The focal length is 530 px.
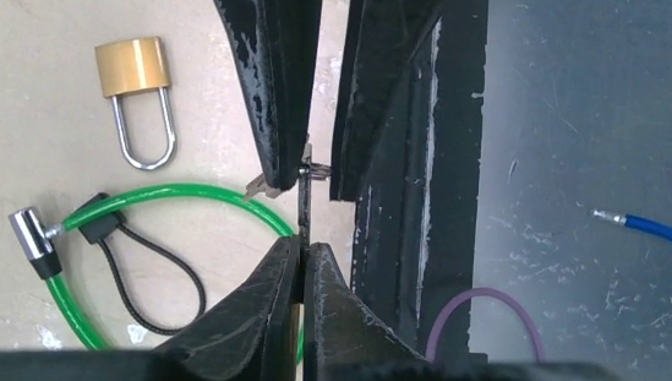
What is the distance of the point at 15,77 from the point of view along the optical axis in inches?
17.64

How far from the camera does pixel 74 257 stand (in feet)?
1.46

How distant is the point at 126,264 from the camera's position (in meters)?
0.45

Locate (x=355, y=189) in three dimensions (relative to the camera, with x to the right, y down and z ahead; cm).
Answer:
(0.4, 0.0, 10.5)

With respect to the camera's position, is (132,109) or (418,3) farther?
(132,109)

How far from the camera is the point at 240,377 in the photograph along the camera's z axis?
0.06 m

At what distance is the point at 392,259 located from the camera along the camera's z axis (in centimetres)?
47.6

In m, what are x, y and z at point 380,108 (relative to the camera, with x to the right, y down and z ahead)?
(0.007, -0.014, 0.089)

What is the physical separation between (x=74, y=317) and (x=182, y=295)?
0.284 ft

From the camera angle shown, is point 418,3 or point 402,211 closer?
point 418,3

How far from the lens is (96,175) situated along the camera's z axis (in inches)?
17.80

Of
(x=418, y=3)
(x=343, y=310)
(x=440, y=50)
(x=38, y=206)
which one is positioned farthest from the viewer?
(x=440, y=50)

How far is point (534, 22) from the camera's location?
503mm

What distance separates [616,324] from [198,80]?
446 mm

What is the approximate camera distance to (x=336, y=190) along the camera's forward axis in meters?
0.11

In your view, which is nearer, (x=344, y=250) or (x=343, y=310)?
(x=343, y=310)

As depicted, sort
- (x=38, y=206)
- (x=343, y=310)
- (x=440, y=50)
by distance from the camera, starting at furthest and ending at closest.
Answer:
(x=440, y=50), (x=38, y=206), (x=343, y=310)

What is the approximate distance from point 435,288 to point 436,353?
5.7 centimetres

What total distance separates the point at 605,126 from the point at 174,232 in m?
0.42

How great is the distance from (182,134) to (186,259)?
109 millimetres

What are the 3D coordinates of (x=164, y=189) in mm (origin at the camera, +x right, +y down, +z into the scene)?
(-143, -1, 437)

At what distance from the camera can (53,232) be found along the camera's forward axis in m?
0.42

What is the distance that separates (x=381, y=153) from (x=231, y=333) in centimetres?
40.5
